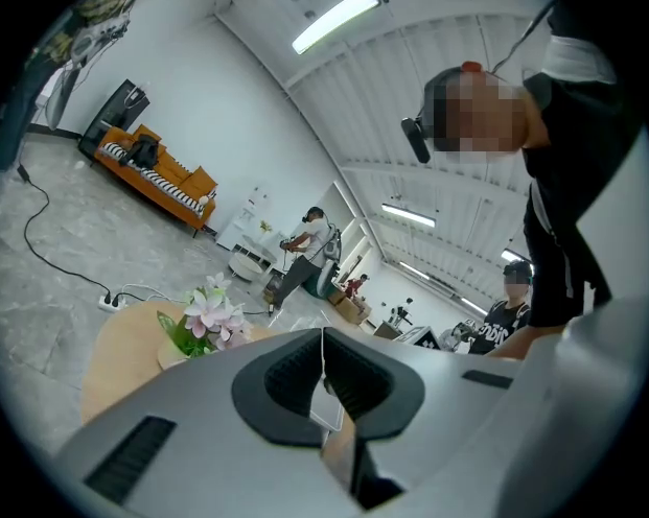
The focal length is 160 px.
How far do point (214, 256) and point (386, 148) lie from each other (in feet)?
10.491

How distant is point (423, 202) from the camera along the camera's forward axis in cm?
273.7

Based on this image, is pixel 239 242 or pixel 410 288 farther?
pixel 410 288

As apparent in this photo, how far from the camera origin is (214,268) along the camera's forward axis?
5.333 ft

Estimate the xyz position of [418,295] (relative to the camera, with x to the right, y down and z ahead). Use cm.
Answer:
(353.4, 138.1, 530.5)

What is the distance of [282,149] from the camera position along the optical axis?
8.371 feet

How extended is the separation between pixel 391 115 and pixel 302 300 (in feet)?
11.632

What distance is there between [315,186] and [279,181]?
88.2cm

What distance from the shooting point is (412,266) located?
16.943 ft

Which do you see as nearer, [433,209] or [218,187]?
[218,187]

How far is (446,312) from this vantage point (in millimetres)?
4614

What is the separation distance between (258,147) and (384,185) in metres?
2.684

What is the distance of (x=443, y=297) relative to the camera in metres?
4.756

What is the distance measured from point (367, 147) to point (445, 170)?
1448mm

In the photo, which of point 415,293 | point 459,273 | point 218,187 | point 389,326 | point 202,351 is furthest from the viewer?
point 415,293

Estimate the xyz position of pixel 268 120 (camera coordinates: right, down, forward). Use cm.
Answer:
(-101.1, -246.8, 211.5)

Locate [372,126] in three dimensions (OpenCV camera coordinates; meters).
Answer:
(0.777, -2.120, 1.976)

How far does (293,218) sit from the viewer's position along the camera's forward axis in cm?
340.2

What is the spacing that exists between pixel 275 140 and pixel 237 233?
1854 millimetres

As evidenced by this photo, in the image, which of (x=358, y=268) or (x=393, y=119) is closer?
(x=393, y=119)

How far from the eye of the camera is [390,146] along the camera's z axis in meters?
2.127

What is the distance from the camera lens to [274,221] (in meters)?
3.145

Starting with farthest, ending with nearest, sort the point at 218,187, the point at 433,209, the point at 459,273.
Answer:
the point at 459,273, the point at 433,209, the point at 218,187
